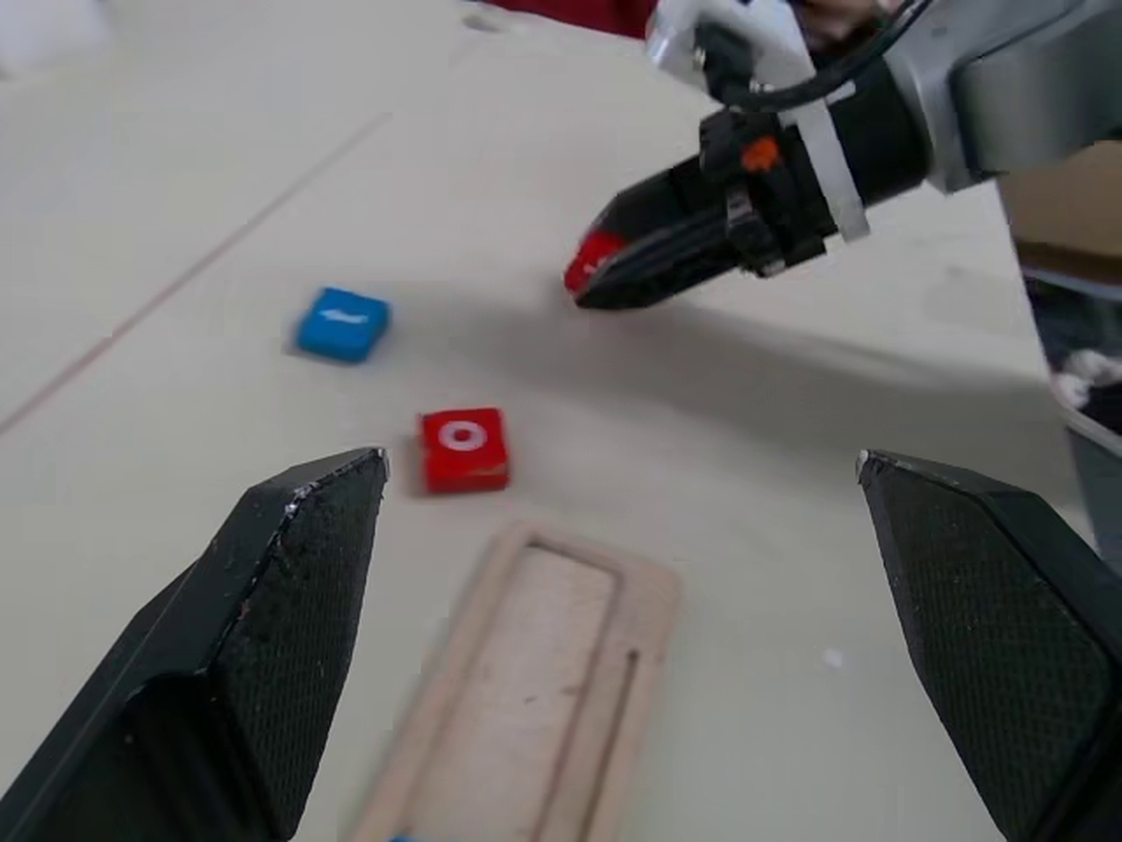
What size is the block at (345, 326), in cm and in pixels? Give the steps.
Real size ≈ 3.1 cm
Edge pixels: (305, 316), (382, 336)
Size in pixels = √((382 - 305)² + (336 - 316)²) = 80 px
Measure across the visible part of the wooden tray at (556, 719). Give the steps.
Real size ≈ 5.8 cm
Edge pixels: (431, 678), (637, 747)
Size in pixels = √((637 - 431)² + (747 - 678)²) = 217 px
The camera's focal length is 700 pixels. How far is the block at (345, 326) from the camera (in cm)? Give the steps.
Depth = focal length × real size / size in pixels = 700 × 3.1 / 80 = 27.1 cm
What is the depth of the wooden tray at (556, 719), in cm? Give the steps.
Depth = focal length × real size / size in pixels = 700 × 5.8 / 217 = 18.7 cm
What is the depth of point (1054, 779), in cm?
6.2
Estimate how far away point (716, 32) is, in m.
0.220
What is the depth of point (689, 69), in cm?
22.9
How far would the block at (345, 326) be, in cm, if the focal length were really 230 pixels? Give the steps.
Depth = focal length × real size / size in pixels = 230 × 3.1 / 80 = 8.9 cm
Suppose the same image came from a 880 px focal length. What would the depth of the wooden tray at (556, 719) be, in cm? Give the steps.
Depth = focal length × real size / size in pixels = 880 × 5.8 / 217 = 23.5 cm
